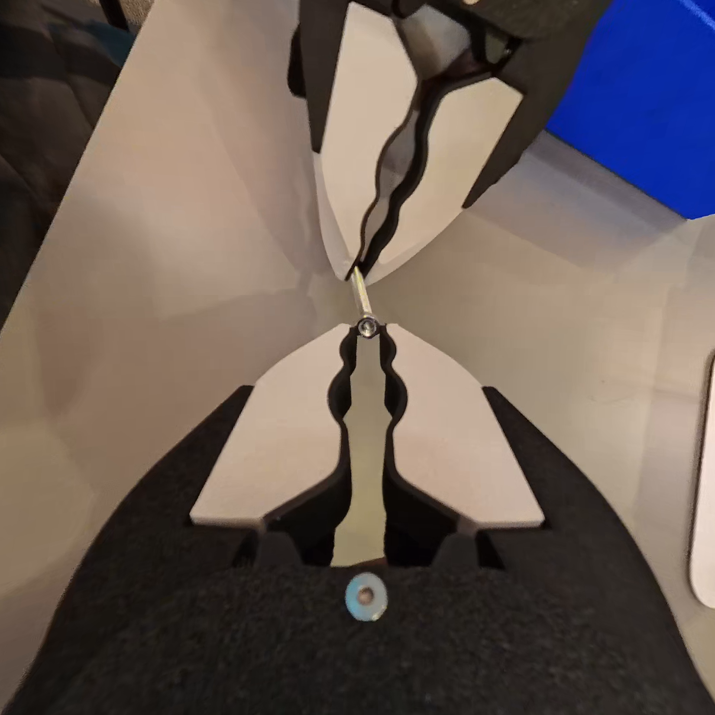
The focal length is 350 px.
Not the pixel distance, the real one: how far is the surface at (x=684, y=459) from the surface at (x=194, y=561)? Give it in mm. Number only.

386

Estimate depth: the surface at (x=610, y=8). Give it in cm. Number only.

17.7

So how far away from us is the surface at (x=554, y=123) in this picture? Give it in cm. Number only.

25.7

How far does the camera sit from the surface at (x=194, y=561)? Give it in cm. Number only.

5.8

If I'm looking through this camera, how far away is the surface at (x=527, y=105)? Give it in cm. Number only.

11.9

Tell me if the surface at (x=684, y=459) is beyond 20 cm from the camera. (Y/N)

Y.

